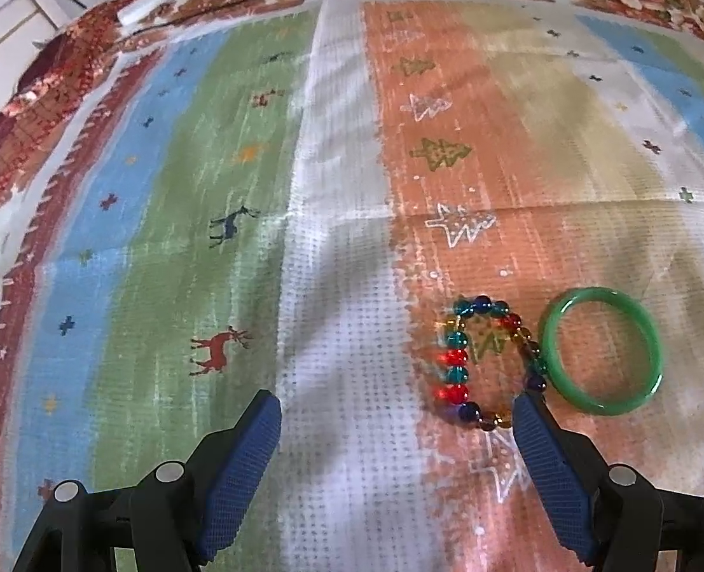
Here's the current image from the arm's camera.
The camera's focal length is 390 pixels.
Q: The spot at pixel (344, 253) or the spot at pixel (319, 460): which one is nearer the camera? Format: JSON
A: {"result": "spot at pixel (319, 460)"}
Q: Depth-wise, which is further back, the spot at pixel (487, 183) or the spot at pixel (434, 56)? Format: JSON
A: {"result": "spot at pixel (434, 56)"}
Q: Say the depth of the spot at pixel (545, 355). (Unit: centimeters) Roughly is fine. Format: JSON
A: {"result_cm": 17}
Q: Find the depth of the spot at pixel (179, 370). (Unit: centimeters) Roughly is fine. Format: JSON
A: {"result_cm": 19}
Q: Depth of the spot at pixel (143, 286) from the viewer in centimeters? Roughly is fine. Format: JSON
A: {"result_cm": 23}
